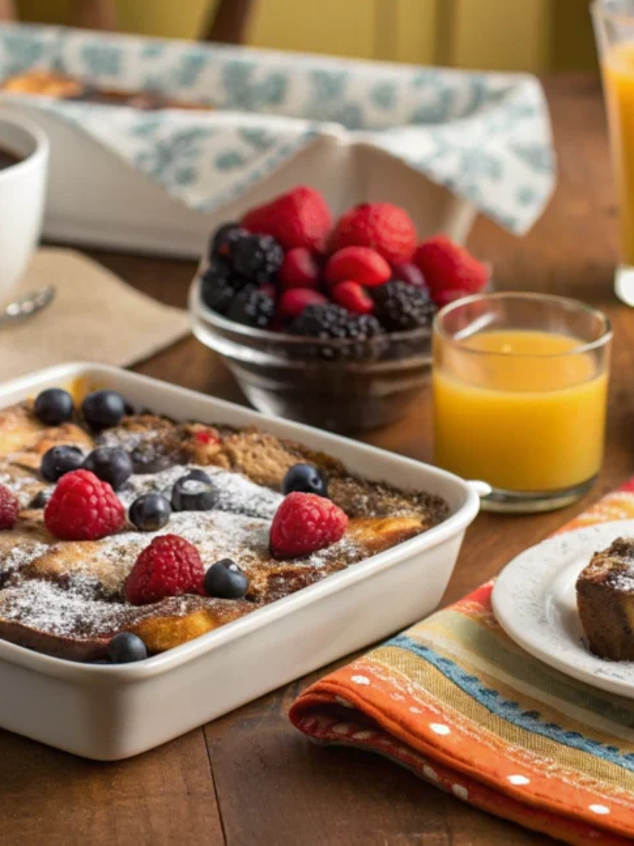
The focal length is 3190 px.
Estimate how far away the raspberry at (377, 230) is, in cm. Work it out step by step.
Endpoints: (328, 237), (417, 237)
Actual size ≈ 3.5 cm
Size in pixels = 417 - 328 = 89 px
Distance from the camera = focal length × actual size / size in pixels = 3190 × 3.5 / 89 = 125.4 cm
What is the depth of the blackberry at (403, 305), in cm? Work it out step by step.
Endpoints: (374, 306), (436, 306)
Actual size ≈ 2.4 cm
Size in pixels = 436 - 374 = 62 px
Distance from the camera = focal length × actual size / size in pixels = 3190 × 2.4 / 62 = 123.5 cm
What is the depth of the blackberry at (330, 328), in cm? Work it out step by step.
Endpoints: (288, 322), (385, 346)
Actual size ≈ 3.9 cm
Size in pixels = √((385 - 288)² + (346 - 322)²) = 100 px
Distance from the camera = focal length × actual size / size in pixels = 3190 × 3.9 / 100 = 124.4 cm
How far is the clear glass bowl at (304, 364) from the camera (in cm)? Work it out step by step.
Endpoints: (190, 325), (429, 386)
Actual size ≈ 9.7 cm
Size in pixels = √((429 - 190)² + (386 - 325)²) = 247 px
Distance from the camera = focal length × actual size / size in pixels = 3190 × 9.7 / 247 = 125.3 cm
